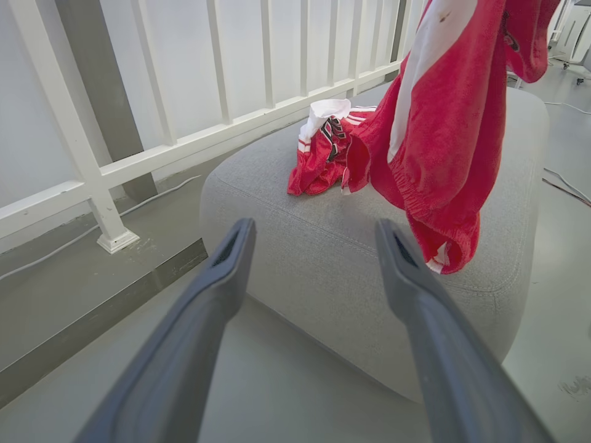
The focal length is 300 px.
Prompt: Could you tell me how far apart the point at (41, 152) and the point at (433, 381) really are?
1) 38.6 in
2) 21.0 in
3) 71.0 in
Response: 1

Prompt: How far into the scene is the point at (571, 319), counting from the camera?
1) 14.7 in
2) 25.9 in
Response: 2

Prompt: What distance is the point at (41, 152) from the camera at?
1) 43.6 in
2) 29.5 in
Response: 2

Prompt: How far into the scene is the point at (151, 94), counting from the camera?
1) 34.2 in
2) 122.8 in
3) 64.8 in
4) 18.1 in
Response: 1

